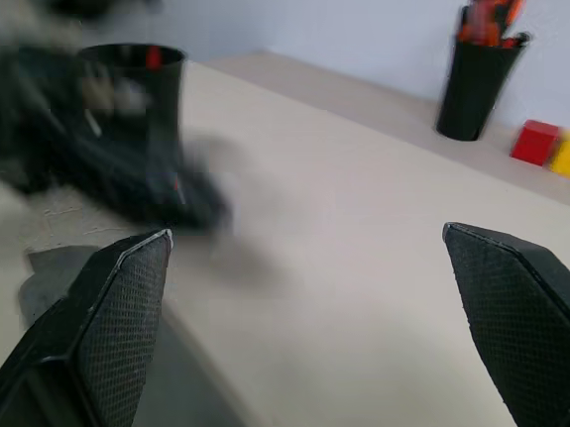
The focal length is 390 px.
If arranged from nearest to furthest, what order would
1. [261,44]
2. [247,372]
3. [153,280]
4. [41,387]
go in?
[41,387]
[153,280]
[247,372]
[261,44]

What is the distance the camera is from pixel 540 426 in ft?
0.22

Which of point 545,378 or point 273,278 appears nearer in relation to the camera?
point 545,378

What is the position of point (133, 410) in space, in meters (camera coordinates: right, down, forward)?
(-0.029, 0.038, 0.073)

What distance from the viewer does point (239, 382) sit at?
196 millimetres

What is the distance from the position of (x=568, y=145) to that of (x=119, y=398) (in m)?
0.52

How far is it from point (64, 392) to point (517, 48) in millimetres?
541

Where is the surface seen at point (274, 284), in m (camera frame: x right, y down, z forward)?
(-0.007, 0.046, 0.250)

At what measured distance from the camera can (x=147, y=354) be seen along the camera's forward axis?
8.1 centimetres

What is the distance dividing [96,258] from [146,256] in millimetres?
12

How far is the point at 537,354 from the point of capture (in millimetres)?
67

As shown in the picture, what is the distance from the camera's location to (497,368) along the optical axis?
0.08m

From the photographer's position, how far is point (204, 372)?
0.650ft

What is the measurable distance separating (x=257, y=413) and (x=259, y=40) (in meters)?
0.80

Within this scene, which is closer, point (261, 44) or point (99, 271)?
point (99, 271)

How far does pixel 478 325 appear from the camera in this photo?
8.7cm

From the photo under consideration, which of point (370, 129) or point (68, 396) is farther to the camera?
point (370, 129)

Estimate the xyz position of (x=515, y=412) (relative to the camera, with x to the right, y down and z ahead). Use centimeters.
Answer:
(4.3, 3.7, 7.3)

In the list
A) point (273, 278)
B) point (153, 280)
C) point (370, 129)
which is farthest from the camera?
point (370, 129)

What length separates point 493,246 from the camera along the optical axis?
0.266 ft

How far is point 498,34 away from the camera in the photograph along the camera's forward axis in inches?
17.81

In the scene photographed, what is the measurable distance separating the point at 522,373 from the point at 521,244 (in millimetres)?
24

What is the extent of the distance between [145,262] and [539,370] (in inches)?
2.99
